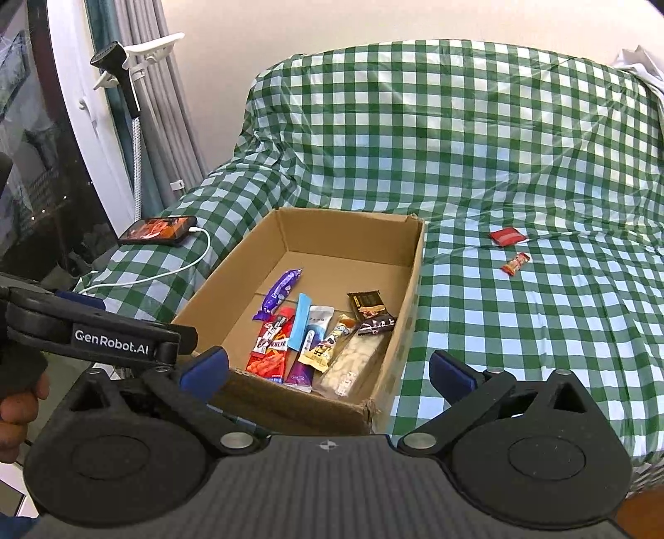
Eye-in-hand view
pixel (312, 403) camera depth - 278 millimetres
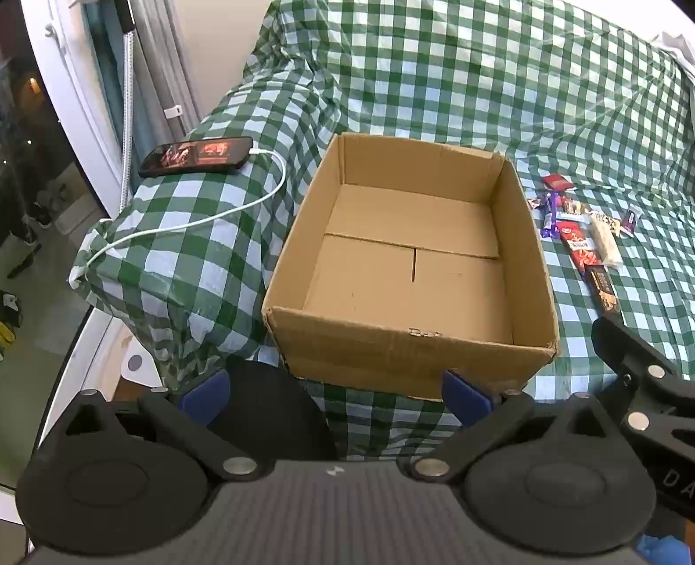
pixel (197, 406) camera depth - 100 millimetres
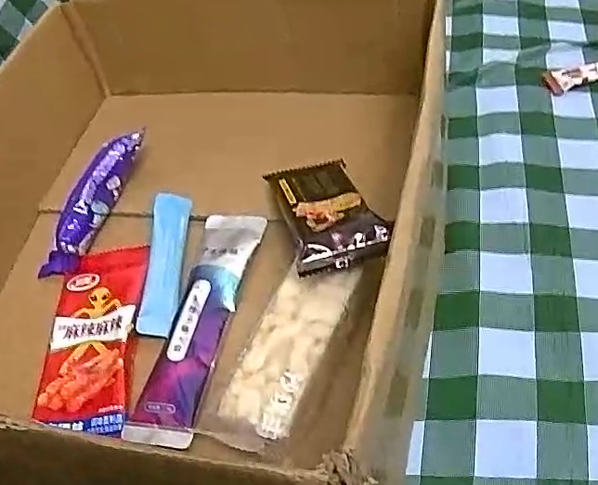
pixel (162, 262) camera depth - 409 millimetres
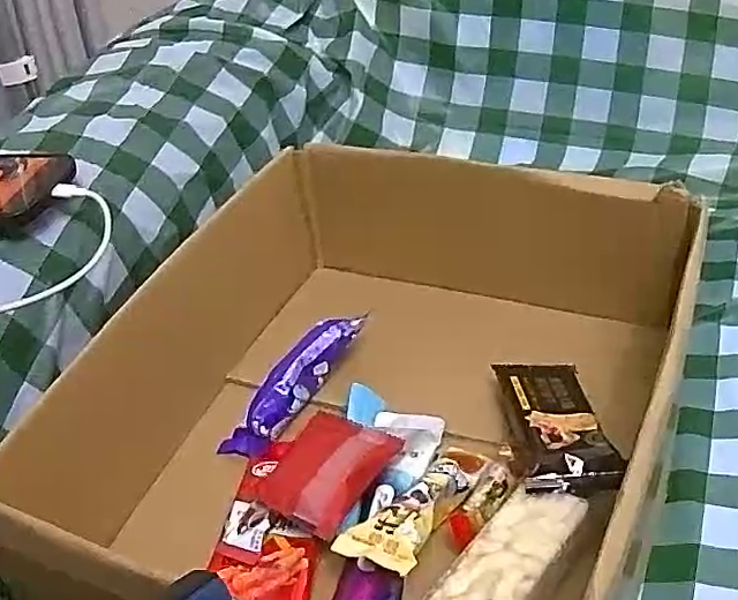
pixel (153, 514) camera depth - 469 millimetres
